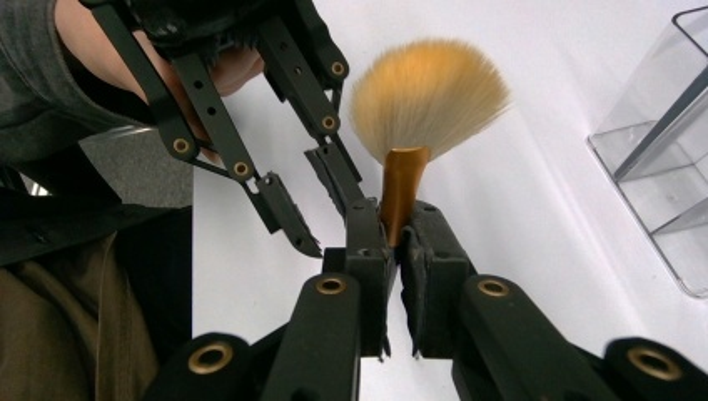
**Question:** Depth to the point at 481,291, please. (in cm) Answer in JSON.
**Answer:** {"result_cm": 6.6}

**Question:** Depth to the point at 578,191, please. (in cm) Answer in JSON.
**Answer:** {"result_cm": 25.7}

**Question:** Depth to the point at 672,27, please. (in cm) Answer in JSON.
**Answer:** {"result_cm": 18.6}

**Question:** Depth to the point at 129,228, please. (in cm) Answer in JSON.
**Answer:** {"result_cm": 41.0}

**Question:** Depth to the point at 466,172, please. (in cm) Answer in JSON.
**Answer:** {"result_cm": 27.5}

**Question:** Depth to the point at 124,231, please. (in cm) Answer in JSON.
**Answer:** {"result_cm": 40.4}

